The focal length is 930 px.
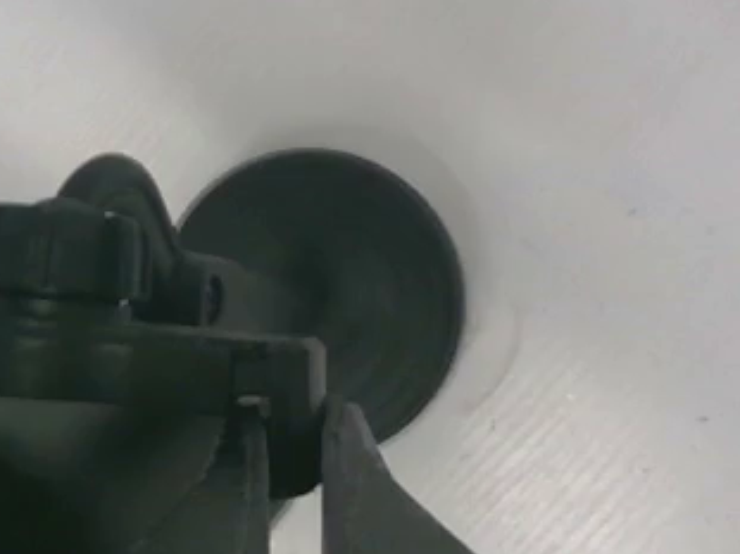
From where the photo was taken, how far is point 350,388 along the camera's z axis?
0.33 m

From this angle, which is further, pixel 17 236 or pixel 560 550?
pixel 560 550

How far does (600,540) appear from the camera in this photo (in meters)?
0.33

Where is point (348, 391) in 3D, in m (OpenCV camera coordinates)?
(-0.008, 0.040, 0.328)

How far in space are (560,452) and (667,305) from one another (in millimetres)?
64

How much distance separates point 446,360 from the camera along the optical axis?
1.073ft

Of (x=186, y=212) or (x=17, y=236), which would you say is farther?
(x=186, y=212)

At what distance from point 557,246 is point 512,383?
0.170ft

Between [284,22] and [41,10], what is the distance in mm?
95

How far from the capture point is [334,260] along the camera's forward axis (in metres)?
0.33

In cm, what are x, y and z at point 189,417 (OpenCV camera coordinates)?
(-2.6, 2.0, 13.1)

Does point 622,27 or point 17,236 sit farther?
point 622,27

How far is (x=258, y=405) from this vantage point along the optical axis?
13.2cm

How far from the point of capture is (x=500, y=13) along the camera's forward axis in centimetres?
34.3

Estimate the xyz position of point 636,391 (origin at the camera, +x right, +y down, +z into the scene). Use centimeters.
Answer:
(9.4, 4.1, 33.4)

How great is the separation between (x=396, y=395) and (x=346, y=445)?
208 millimetres

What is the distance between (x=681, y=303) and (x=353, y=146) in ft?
0.42

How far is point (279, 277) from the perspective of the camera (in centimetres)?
33.3

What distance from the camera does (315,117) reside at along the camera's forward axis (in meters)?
0.34

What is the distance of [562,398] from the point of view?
335mm

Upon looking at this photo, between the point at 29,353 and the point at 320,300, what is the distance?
0.682 ft
